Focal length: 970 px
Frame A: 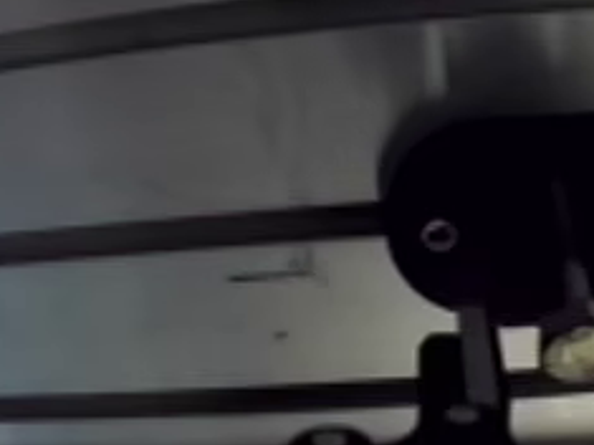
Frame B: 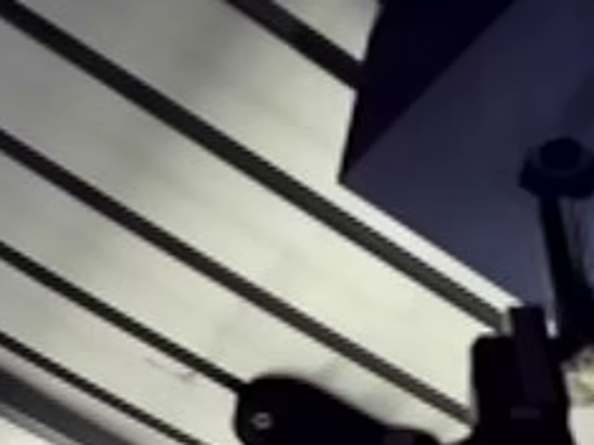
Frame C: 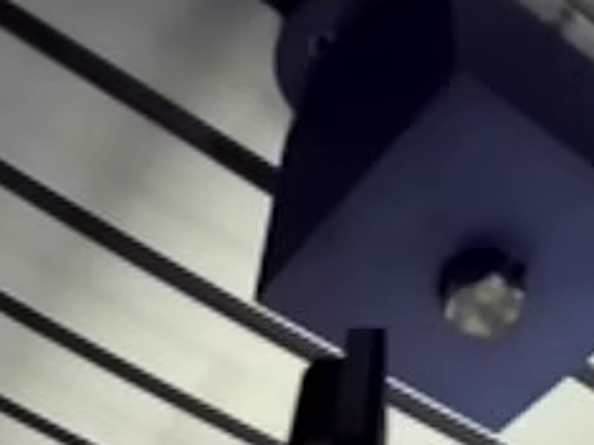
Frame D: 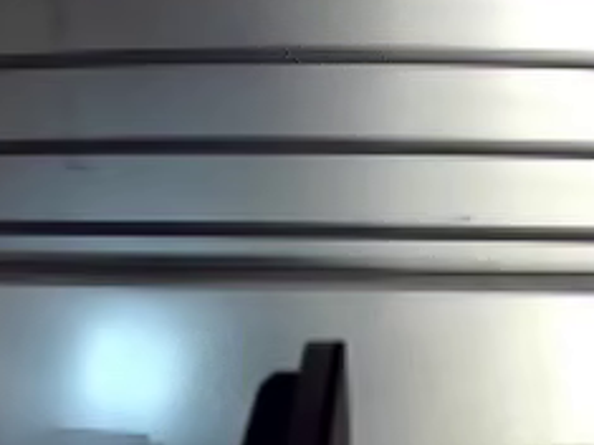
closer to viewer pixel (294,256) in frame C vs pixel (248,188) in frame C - pixel (294,256) in frame C
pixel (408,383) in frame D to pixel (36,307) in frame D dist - 22.6 centimeters
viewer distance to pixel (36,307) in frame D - 56.8 centimeters
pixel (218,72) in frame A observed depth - 20.9 centimeters
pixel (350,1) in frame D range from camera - 49.0 centimeters
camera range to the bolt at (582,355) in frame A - 17.5 centimeters
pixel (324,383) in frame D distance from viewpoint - 15.2 centimeters
